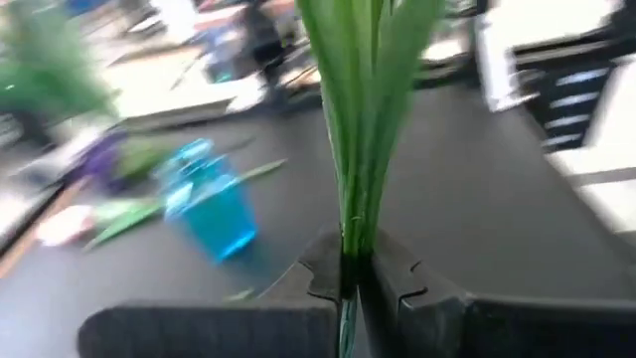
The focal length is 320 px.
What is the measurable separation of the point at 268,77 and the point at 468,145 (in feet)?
1.18

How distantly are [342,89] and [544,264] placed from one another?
0.31 m

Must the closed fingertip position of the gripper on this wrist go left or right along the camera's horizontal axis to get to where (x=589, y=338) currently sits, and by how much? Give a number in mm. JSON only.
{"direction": "right", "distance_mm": 20}

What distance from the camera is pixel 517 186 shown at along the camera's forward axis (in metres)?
0.37

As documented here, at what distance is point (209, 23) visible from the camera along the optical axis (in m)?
1.53

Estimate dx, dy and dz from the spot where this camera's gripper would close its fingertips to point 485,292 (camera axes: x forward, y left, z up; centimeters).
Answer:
(17.6, -13.7, -8.0)

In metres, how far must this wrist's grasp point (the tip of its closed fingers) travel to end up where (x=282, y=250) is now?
0.27

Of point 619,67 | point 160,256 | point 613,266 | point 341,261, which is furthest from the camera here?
point 619,67

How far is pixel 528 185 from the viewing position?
1.204ft

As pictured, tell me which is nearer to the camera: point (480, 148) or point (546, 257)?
point (546, 257)

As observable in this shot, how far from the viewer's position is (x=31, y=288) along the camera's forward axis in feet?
1.31

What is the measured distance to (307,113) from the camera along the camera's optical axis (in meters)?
0.59

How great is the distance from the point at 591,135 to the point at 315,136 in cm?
54.6

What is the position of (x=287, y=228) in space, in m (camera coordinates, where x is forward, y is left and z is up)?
(0.392, 0.040, -0.056)

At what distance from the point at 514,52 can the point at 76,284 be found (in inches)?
31.01

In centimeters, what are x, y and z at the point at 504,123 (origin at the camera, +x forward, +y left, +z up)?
(46.1, -26.5, 8.4)

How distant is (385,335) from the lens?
68 millimetres

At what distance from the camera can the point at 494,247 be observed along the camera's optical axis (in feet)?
1.04

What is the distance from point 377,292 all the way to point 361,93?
4.6 centimetres

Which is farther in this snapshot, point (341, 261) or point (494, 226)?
point (494, 226)

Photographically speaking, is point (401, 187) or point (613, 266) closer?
point (613, 266)

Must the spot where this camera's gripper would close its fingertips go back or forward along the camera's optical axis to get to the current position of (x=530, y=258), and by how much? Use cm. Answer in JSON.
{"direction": "forward", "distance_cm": 19.2}

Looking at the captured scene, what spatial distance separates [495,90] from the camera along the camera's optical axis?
496 millimetres

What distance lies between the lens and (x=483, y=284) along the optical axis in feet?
0.95

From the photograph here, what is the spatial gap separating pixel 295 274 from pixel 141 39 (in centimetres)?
567.7

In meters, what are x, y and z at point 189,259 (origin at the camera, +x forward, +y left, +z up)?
(0.387, 0.158, -0.093)

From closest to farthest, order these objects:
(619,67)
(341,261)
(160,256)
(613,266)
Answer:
(341,261) → (613,266) → (160,256) → (619,67)
